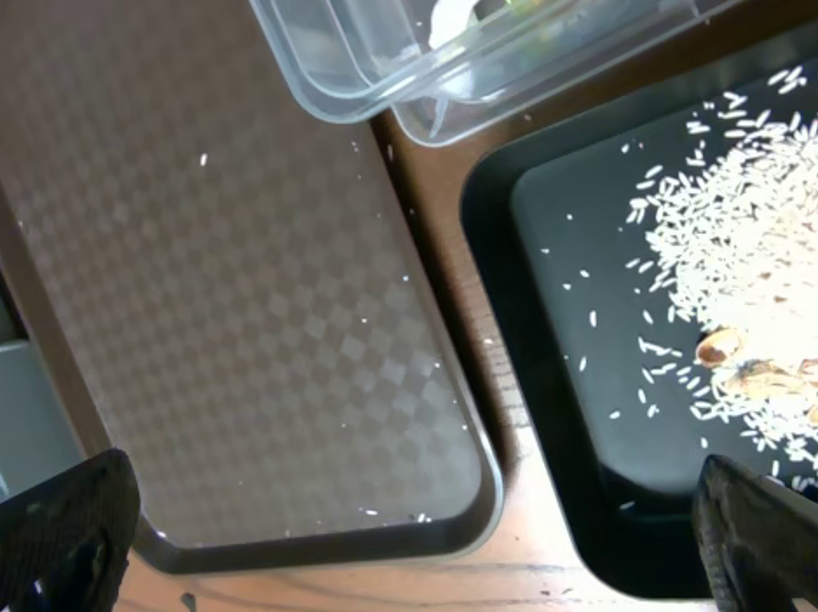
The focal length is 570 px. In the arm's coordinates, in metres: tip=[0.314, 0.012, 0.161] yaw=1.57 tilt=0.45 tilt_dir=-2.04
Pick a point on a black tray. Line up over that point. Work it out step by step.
Black tray: pixel (550, 190)
Where the gripper would land: (564, 298)
Offset right in the image ≈ -0.008 m
Offset up in the image ≈ 0.045 m
Image right, in the arm's axes = (cos(yaw), sin(yaw)) = (cos(1.57), sin(1.57)) = (0.001, 1.000)
Image up, in the arm's axes = (-sin(yaw), cos(yaw)) = (-1.000, 0.001)
Move = offset right * image right + offset up * image up = -0.008 * (0.001, 1.000) + 0.045 * (-1.000, 0.001) = (-0.045, -0.008) m
Target = tip + move = (0.314, 0.012) + (-0.045, -0.008) = (0.269, 0.004) m
Length of the move = sqrt((-0.045)^2 + (-0.008)^2) = 0.046 m
Lined up already (within 0.02 m)? 0.046 >= 0.02, so no
